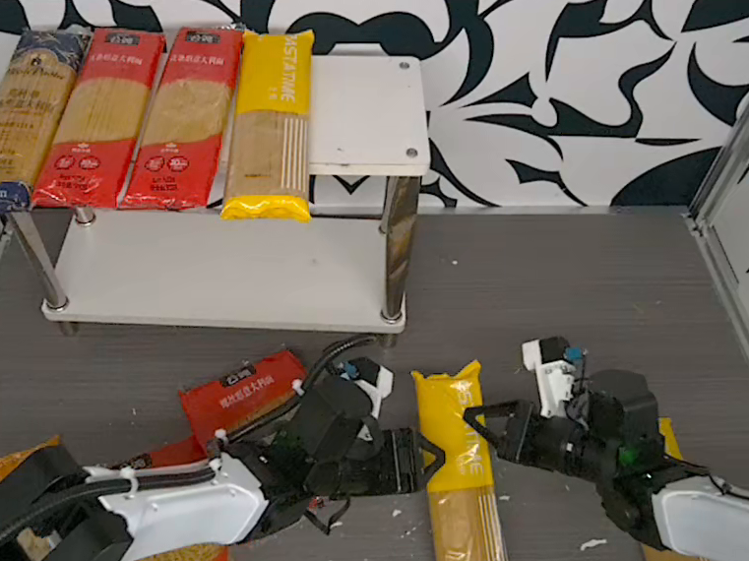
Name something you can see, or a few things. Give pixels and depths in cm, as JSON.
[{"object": "blue-ended spaghetti bag", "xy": [15, 130], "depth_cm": 80.1}]
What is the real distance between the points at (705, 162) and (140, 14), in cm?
91.5
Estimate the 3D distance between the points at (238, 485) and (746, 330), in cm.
91.0
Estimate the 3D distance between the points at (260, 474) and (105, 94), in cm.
46.1
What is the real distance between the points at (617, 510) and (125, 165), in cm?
59.3
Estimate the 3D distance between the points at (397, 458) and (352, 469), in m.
0.048
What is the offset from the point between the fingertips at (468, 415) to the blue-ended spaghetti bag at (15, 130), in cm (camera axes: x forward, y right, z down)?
-9.7, -50.5, -32.3
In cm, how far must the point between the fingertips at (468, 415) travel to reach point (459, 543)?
14.7
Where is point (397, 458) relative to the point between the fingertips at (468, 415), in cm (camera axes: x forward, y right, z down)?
-13.2, -9.9, 2.1
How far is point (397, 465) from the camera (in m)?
0.763
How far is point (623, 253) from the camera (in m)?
1.241
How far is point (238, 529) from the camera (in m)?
0.627
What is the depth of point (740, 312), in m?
1.181
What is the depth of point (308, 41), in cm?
92.6
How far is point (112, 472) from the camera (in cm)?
52.5
